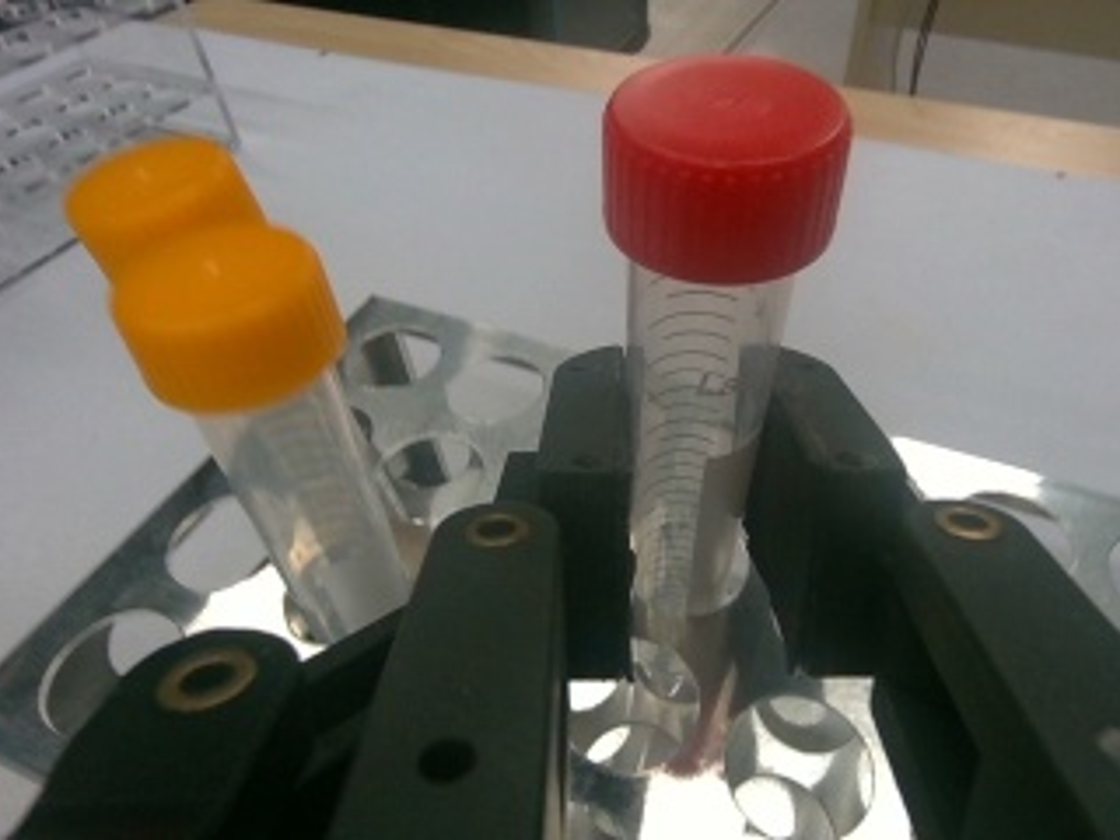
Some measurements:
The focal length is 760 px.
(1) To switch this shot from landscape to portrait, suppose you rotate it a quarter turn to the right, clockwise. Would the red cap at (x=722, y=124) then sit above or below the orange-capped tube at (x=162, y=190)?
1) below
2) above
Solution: 1
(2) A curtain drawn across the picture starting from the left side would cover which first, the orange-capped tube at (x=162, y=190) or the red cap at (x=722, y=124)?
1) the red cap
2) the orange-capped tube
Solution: 2
